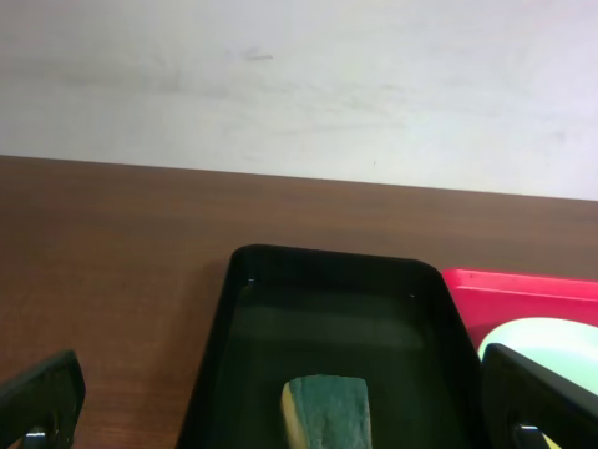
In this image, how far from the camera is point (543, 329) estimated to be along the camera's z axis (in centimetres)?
34.6

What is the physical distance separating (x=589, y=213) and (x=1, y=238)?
77.2 centimetres

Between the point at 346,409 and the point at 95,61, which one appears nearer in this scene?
the point at 346,409

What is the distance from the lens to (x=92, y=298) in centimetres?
35.0

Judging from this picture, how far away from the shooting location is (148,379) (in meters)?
0.285

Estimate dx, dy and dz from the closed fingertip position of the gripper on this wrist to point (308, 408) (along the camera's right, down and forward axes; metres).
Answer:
(0.010, 0.078, 0.150)

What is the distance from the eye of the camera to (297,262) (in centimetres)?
37.8

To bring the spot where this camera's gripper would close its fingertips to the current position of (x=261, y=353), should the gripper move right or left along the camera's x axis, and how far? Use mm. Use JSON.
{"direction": "left", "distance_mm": 25}

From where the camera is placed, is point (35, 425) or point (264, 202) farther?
point (264, 202)

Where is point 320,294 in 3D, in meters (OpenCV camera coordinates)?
(0.020, 0.066, 0.381)

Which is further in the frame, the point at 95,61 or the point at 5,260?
the point at 95,61

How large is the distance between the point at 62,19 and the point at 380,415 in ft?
1.960

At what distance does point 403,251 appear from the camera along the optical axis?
0.469 m

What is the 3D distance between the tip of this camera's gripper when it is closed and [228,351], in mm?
231

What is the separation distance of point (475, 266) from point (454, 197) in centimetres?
18.7

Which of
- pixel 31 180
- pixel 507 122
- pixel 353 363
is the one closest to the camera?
pixel 353 363

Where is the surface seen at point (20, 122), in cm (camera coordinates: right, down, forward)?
(-41.3, -15.1, 58.1)

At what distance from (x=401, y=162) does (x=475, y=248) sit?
0.621ft

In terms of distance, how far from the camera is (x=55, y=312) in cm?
33.2

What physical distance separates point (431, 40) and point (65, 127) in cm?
53.5

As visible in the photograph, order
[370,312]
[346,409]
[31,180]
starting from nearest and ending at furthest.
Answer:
[346,409], [370,312], [31,180]

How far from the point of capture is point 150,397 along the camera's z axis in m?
0.273

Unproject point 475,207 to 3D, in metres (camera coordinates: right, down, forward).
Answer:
(0.255, -0.024, 0.595)

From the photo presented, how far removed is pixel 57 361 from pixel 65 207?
18.28 inches

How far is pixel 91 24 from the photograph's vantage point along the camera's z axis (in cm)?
52.4

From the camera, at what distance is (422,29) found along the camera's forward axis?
0.534 m

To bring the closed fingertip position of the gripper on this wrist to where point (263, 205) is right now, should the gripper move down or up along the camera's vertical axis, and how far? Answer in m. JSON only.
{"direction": "up", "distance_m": 0.059}
